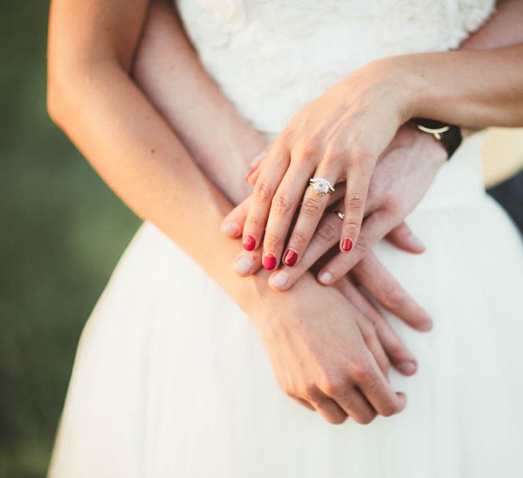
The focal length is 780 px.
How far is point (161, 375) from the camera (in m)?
0.578
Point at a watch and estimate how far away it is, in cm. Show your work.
Position in the image: (440, 132)
Endpoints: (413, 117), (460, 144)
Size in pixels = sqrt((460 - 413)**2 + (144 - 117)**2) = 54 px
True size ~ 4.0 cm
Depth = focal length * true size / size in pixels = 780 * 4.0 / 54 = 57.8 cm
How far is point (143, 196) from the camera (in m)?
0.566
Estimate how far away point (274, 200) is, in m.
0.519
